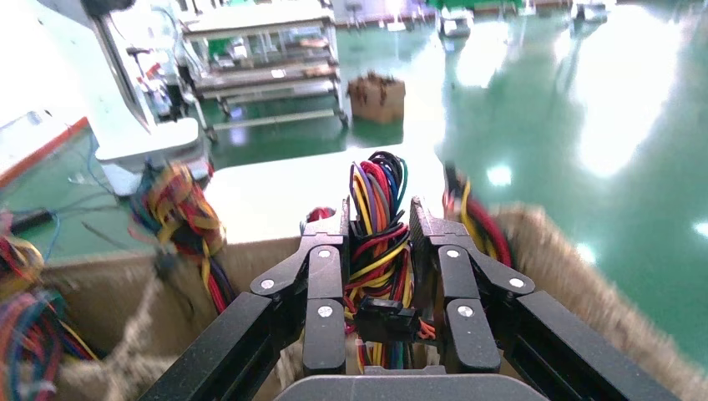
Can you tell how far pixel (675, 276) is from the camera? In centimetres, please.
~152.4cm

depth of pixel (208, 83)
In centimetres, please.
~263.0cm

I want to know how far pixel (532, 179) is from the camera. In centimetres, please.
~218.6cm

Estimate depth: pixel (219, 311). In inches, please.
~10.8in

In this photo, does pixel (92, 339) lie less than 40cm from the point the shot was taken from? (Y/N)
Y

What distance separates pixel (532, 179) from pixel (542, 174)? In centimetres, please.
~9.3cm

